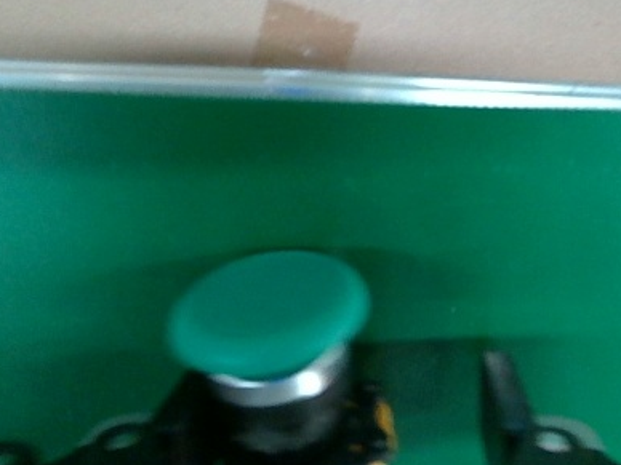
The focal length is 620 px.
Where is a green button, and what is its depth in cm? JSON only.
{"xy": [264, 313], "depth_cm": 12.2}
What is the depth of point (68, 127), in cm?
12.5
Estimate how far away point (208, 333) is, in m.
0.12
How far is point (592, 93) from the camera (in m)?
0.14
